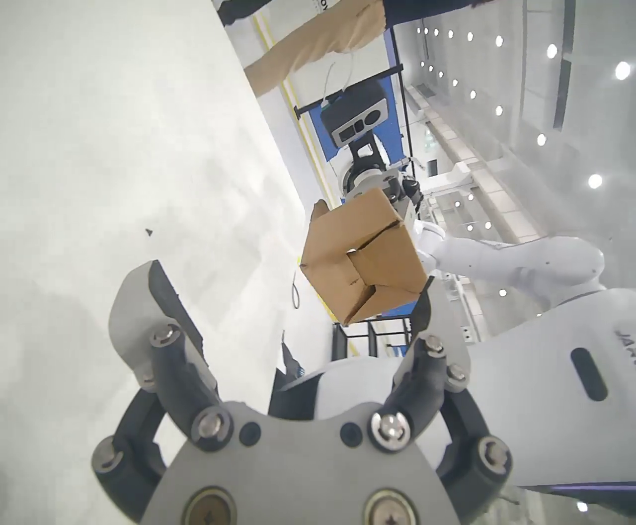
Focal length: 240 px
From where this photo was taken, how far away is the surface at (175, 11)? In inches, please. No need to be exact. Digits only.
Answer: 12
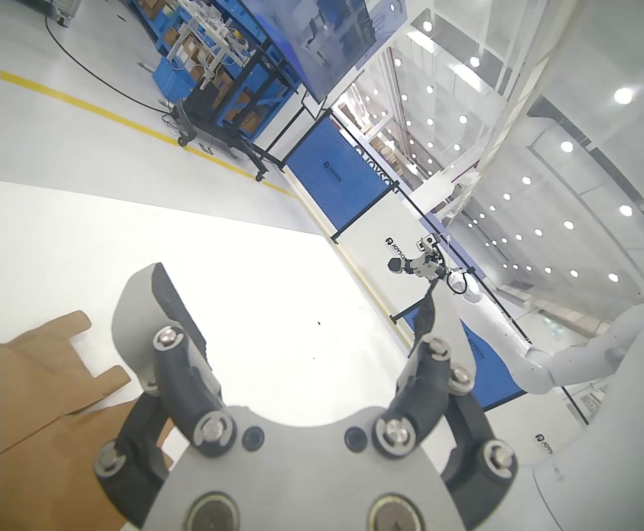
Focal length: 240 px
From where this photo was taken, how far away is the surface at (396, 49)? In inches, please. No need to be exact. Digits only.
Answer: 177
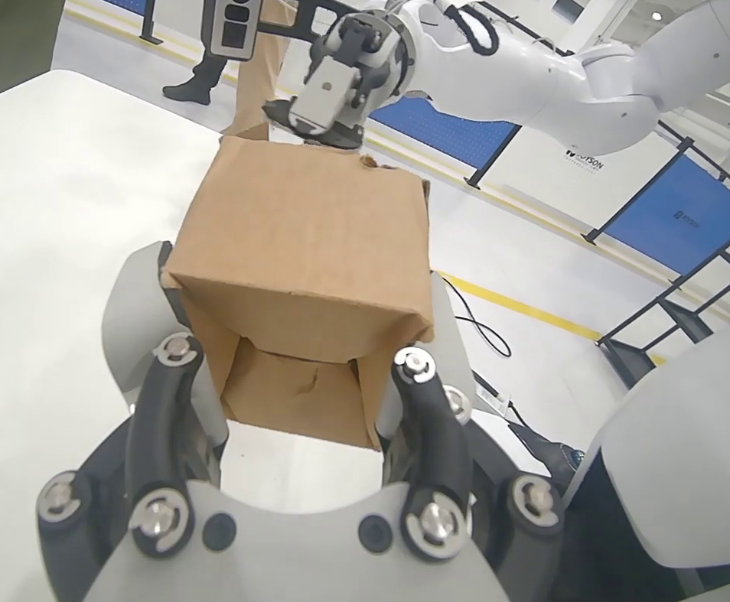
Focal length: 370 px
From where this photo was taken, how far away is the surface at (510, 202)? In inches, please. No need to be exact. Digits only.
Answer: 141
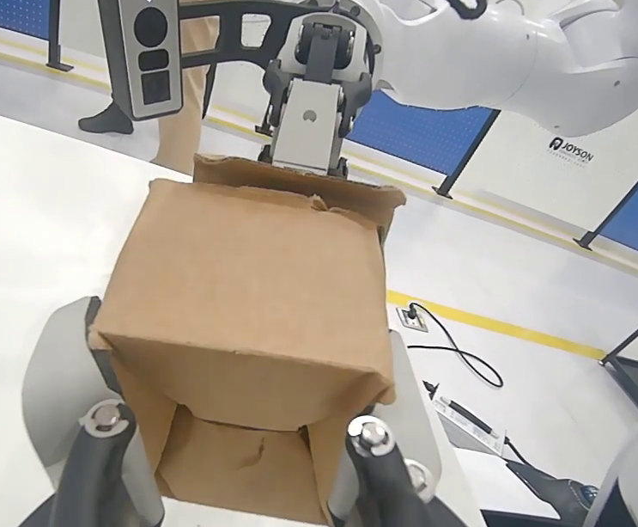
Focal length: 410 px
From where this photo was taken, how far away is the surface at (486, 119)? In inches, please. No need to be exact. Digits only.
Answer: 131
